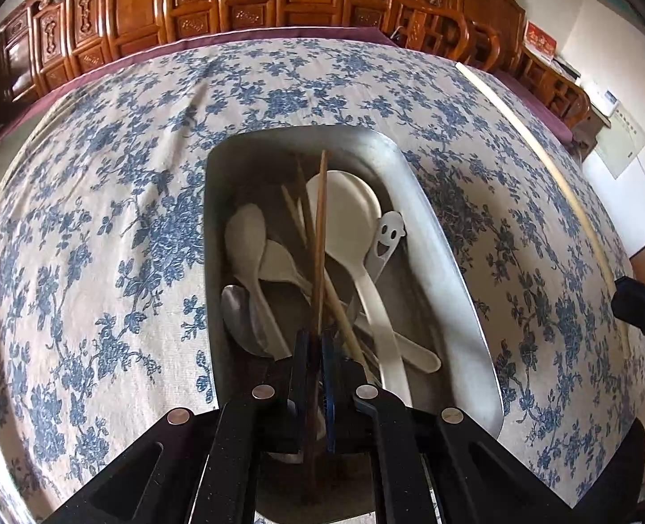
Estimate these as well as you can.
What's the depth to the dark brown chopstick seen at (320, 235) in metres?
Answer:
0.151
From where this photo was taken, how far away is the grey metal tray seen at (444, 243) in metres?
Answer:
0.136
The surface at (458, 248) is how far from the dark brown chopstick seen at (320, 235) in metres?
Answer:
0.123
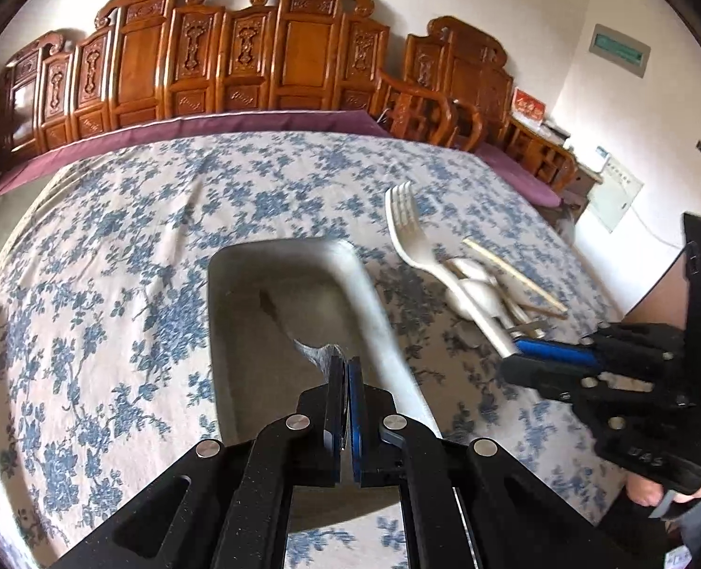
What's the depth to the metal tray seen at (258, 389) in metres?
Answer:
0.203
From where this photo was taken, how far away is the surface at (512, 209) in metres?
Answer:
0.534
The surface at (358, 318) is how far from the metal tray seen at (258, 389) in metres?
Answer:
0.111
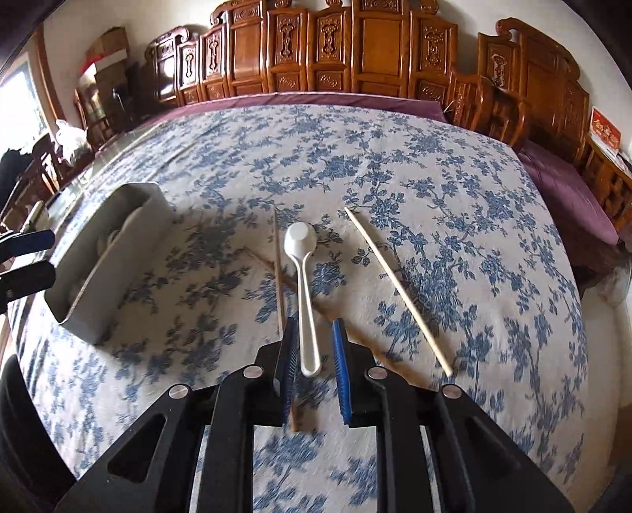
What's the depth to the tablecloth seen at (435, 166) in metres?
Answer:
0.313
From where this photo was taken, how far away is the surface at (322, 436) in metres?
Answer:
0.137
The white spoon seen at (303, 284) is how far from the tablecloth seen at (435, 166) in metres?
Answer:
0.276
